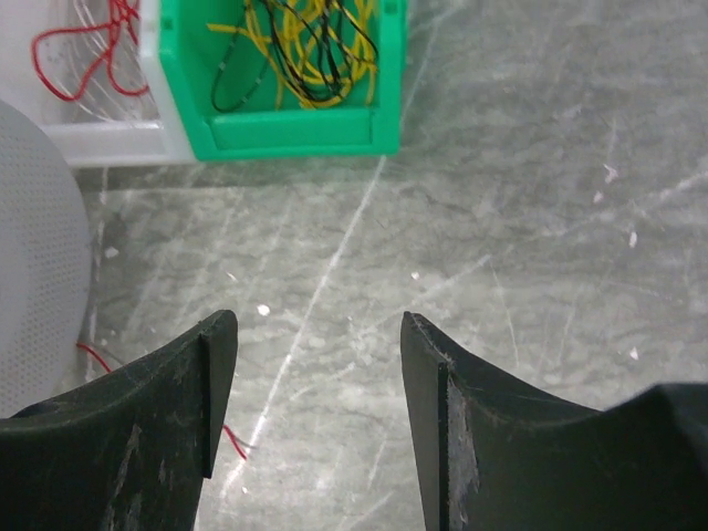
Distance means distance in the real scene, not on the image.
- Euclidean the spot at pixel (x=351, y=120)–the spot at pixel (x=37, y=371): 23.8 centimeters
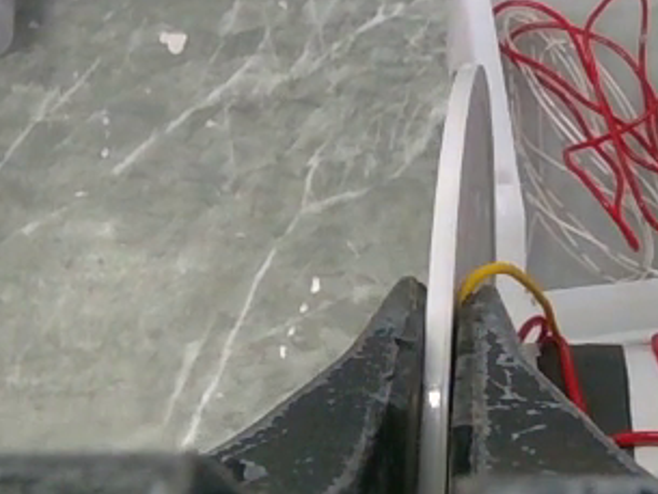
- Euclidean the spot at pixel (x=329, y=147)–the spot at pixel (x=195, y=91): 6.7 centimeters
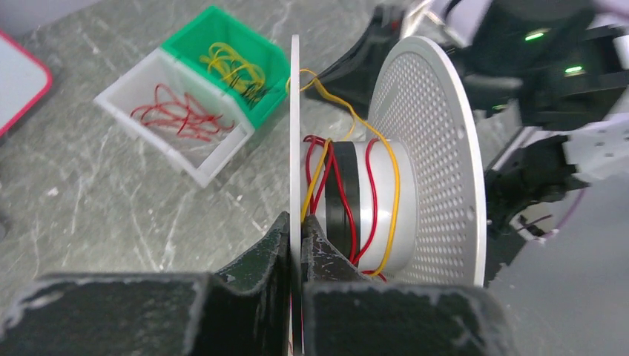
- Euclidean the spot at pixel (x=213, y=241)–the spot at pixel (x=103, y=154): 21.5 centimeters
